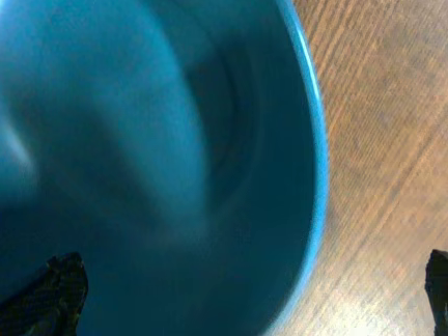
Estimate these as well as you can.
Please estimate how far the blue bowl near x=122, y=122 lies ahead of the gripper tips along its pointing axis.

It's 6.8 centimetres.

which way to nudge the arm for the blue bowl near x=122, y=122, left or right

Looks like left.

